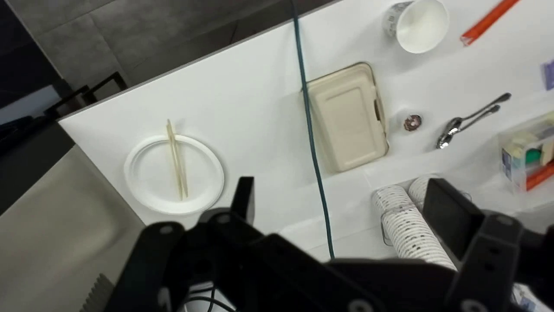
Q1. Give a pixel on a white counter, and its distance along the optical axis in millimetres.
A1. x=260, y=116, 708 millimeters

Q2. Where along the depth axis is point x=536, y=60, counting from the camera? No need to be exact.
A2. I'd say 696 millimeters.

